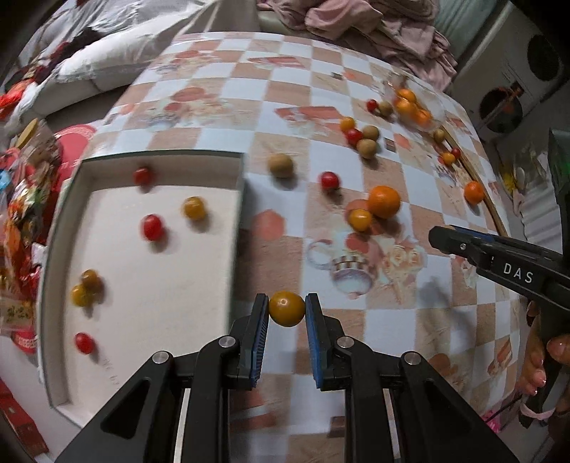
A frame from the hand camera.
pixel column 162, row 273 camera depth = 17.2 centimetres
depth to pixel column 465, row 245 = 12.3 centimetres
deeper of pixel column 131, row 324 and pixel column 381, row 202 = Pixel column 381, row 202
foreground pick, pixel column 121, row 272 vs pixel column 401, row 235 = Pixel column 121, row 272
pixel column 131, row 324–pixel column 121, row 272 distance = 5.0 centimetres
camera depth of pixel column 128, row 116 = 22.4 centimetres
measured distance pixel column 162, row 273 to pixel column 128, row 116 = 25.8 centimetres
